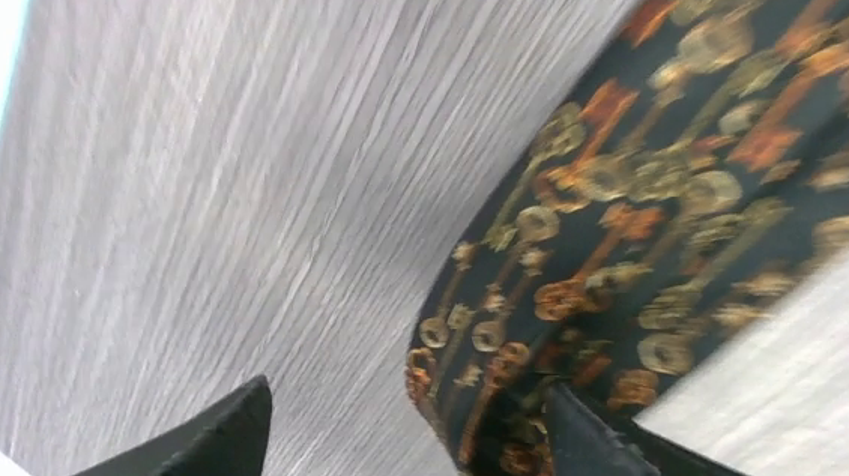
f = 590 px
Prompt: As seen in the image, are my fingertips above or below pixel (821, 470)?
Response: The fingertips appear above pixel (821, 470) in the image.

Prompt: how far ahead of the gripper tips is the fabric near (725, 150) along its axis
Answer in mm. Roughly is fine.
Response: About 26 mm, forward only.

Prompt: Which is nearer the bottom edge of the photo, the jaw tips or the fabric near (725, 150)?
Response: The jaw tips are nearer the bottom of the photo than the fabric near (725, 150).

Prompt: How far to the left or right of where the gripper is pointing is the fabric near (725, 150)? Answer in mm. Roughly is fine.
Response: 67 mm to the right or so.

